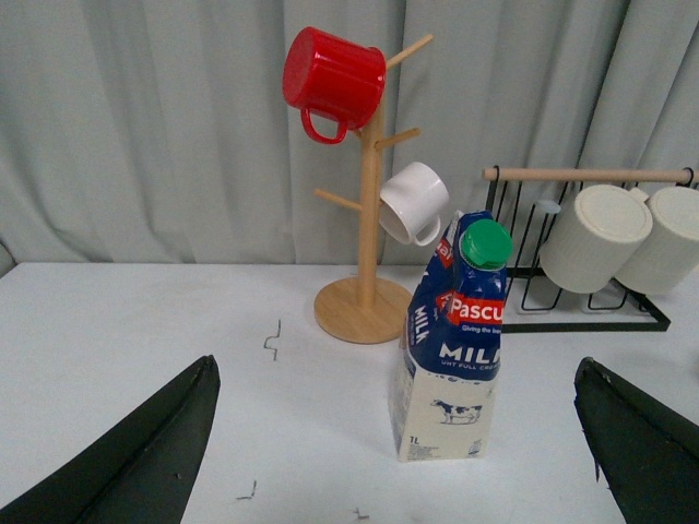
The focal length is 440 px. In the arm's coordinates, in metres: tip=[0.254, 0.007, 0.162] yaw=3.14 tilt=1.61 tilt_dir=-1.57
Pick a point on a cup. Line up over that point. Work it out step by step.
Cup: at (597, 231)
Where the gripper would land: below the picture
Offset right in the picture ~ 0.234 m
Offset up in the picture ~ 0.302 m
Picture right, in the arm's axes = (cos(yaw), sin(yaw)) = (cos(3.14), sin(3.14)) = (-1.000, 0.002)
Picture up, in the arm's axes = (-sin(yaw), cos(yaw)) = (-0.002, -1.000)
Move = offset right * picture right + offset up * picture up = 0.234 * (-1.000, 0.002) + 0.302 * (-0.002, -1.000) = (-0.235, -0.302) m
New position = tip + move = (0.254, 0.007) + (-0.235, -0.302) = (0.019, -0.295) m
Distance to move = sqrt((-0.235)**2 + (-0.302)**2) = 0.383 m
Lined up before the move (within 0.02 m)? 0.383 >= 0.02, so no
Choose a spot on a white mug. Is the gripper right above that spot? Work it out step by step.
White mug: at (413, 197)
Where the gripper would land: below the picture
Offset right in the picture ~ 0.063 m
Offset up in the picture ~ 0.367 m
Picture right, in the arm's axes = (cos(yaw), sin(yaw)) = (cos(3.14), sin(3.14)) = (-1.000, 0.002)
Picture up, in the arm's axes = (-sin(yaw), cos(yaw)) = (-0.002, -1.000)
Move = offset right * picture right + offset up * picture up = 0.063 * (-1.000, 0.002) + 0.367 * (-0.002, -1.000) = (-0.064, -0.367) m
New position = tip + move = (0.254, 0.007) + (-0.064, -0.367) = (0.190, -0.360) m
Distance to move = sqrt((-0.064)**2 + (-0.367)**2) = 0.373 m
Lined up (within 0.02 m)? 0.373 >= 0.02, so no
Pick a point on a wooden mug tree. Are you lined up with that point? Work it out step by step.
Wooden mug tree: at (360, 308)
Where the gripper would land: below the picture
Offset right in the picture ~ 0.014 m
Offset up in the picture ~ 0.363 m
Picture right, in the arm's axes = (cos(yaw), sin(yaw)) = (cos(3.14), sin(3.14)) = (-1.000, 0.002)
Picture up, in the arm's axes = (-sin(yaw), cos(yaw)) = (-0.002, -1.000)
Move = offset right * picture right + offset up * picture up = 0.014 * (-1.000, 0.002) + 0.363 * (-0.002, -1.000) = (-0.015, -0.363) m
New position = tip + move = (0.254, 0.007) + (-0.015, -0.363) = (0.239, -0.356) m
Distance to move = sqrt((-0.015)**2 + (-0.363)**2) = 0.363 m
Lined up (within 0.02 m)? 0.363 >= 0.02, so no
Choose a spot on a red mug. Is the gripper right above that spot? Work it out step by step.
Red mug: at (333, 81)
Where the gripper would land: below the picture
Offset right in the picture ~ -0.021 m
Offset up in the picture ~ 0.308 m
Picture right, in the arm's axes = (cos(yaw), sin(yaw)) = (cos(3.14), sin(3.14)) = (-1.000, 0.002)
Picture up, in the arm's axes = (-sin(yaw), cos(yaw)) = (-0.002, -1.000)
Move = offset right * picture right + offset up * picture up = -0.021 * (-1.000, 0.002) + 0.308 * (-0.002, -1.000) = (0.020, -0.308) m
New position = tip + move = (0.254, 0.007) + (0.020, -0.308) = (0.274, -0.301) m
Distance to move = sqrt(0.020**2 + (-0.308)**2) = 0.309 m
Lined up (within 0.02 m)? 0.309 >= 0.02, so no
